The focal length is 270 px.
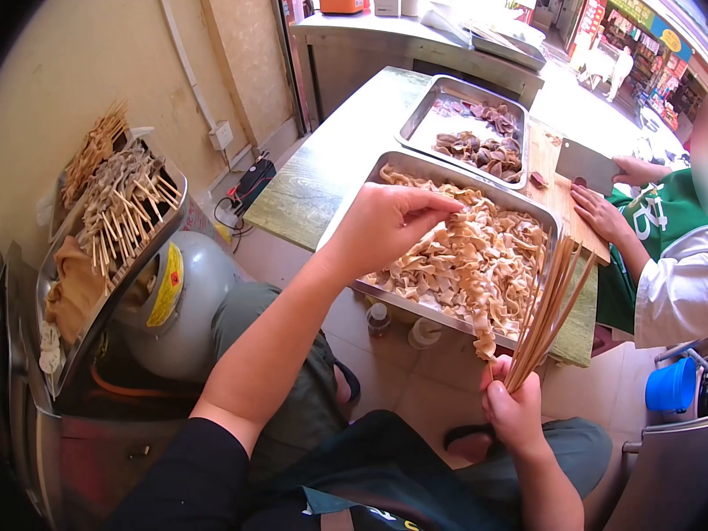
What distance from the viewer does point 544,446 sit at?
0.215 metres

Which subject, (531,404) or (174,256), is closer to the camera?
(531,404)

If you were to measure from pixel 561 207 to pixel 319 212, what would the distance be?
0.462m

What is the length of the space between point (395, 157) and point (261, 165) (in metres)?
0.758

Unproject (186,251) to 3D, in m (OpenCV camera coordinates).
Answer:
(-0.312, -0.025, 0.436)

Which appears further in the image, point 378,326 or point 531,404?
point 378,326

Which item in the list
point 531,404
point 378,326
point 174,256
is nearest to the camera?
point 531,404

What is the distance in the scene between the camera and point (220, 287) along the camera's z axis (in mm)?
465

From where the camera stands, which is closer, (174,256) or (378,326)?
(174,256)

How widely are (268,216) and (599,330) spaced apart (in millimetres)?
881

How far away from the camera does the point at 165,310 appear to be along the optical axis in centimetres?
35.2

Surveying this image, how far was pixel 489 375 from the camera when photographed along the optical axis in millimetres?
270

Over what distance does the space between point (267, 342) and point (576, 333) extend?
460 millimetres

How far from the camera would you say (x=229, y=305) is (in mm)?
376

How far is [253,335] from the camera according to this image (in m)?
0.275

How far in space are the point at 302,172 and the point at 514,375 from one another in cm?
46.1

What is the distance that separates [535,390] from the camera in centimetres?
23.1

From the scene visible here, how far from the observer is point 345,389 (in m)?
0.737

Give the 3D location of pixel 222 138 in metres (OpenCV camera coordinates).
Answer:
(-0.495, -0.469, 0.846)

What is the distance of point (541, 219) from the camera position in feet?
1.264

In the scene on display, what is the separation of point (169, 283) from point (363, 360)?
645 millimetres

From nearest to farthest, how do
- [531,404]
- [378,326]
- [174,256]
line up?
[531,404] → [174,256] → [378,326]

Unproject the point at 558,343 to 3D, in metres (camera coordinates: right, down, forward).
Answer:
(0.316, 0.123, 0.322)
